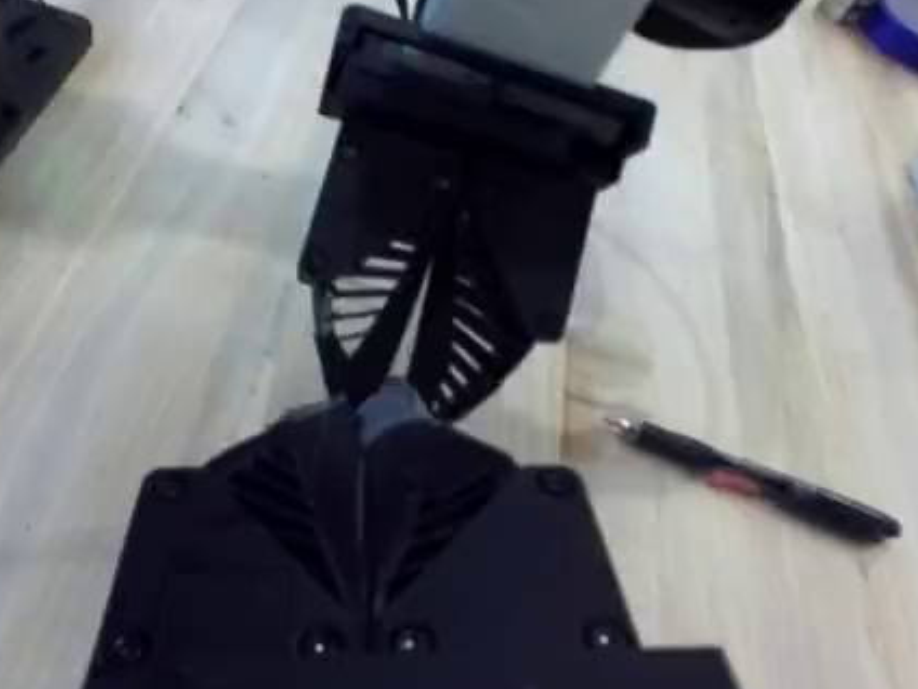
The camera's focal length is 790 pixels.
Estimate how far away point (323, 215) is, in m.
0.24
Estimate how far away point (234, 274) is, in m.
0.37
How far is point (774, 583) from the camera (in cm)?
33.9
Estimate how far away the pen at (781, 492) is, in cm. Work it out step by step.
Actual span ≈ 13.8 cm
Endpoints: (607, 424), (894, 536)
Span in the image = sqrt((894 - 607)^2 + (536 - 424)^2) = 308 px
Depth = focal length * actual span / span in the image = 790 * 13.8 / 308 = 35.4 cm
